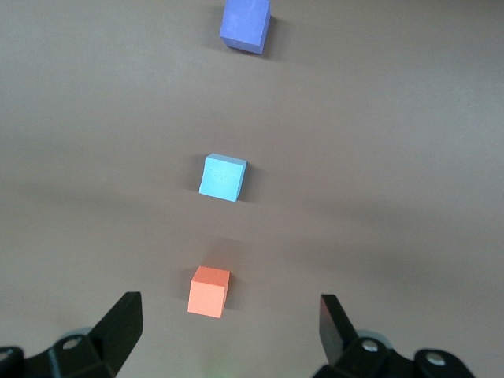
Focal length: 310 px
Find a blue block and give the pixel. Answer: (222, 177)
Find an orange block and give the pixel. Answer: (209, 290)
